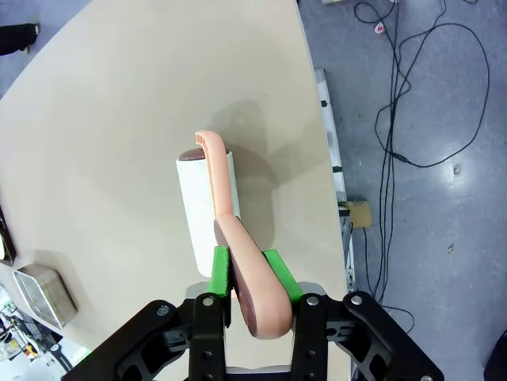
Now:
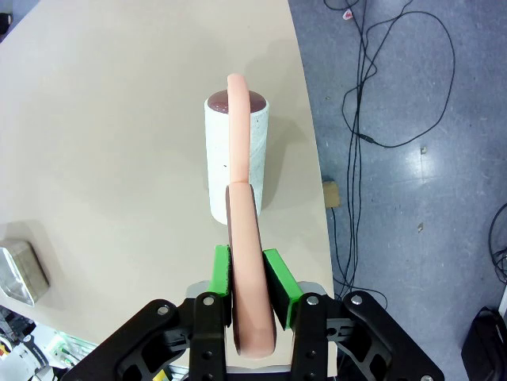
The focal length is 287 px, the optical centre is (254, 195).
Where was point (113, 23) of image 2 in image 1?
[125, 71]
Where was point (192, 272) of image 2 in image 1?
hidden
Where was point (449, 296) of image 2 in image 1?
[476, 317]
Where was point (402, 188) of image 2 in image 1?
[435, 209]
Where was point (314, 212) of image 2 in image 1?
[335, 282]
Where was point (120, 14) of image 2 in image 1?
[132, 62]
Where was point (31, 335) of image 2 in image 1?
[58, 344]
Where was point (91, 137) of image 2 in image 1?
[112, 187]
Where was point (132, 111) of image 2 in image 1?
[151, 168]
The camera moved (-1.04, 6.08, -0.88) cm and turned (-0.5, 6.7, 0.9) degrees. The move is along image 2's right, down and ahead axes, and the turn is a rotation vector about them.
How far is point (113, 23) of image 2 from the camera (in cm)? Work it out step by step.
Same point in image 1: (125, 71)
Lens distortion: too large to triangulate
Depth ≈ 25.2 cm
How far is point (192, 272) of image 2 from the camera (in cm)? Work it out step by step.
Same point in image 1: hidden, so can't triangulate
Depth ≈ 32.7 cm
